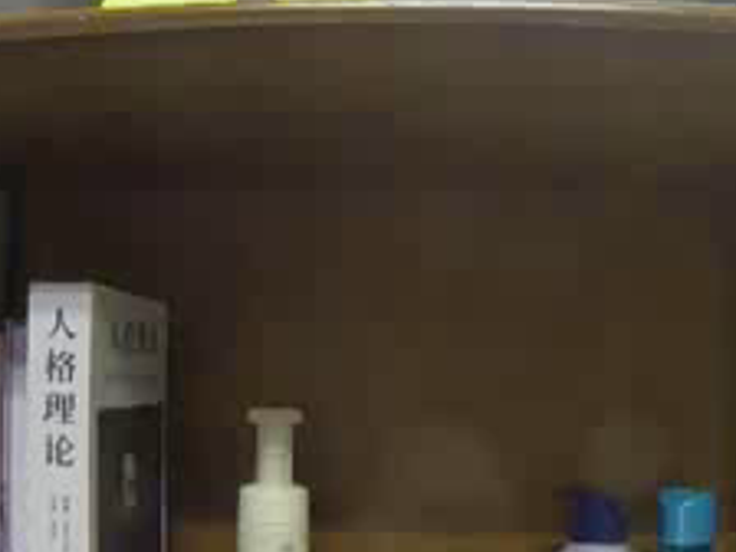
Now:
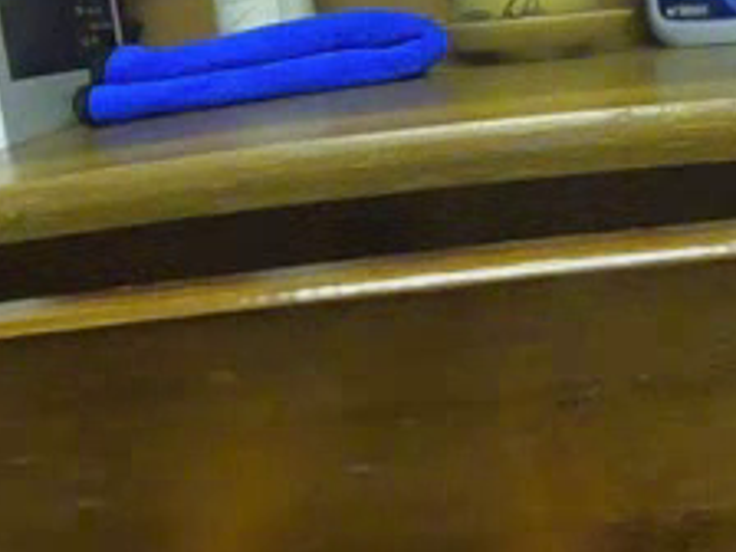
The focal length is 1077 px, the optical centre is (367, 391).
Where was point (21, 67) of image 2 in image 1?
out of view
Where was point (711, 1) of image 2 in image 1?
out of view
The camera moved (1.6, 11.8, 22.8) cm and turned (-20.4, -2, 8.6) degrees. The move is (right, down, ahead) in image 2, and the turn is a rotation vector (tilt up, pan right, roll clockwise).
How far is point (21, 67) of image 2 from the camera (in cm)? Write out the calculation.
In image 1: out of view, so can't triangulate
Depth ≈ 35.9 cm
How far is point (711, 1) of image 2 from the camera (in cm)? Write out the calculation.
In image 1: out of view, so can't triangulate
Depth ≈ 40.9 cm
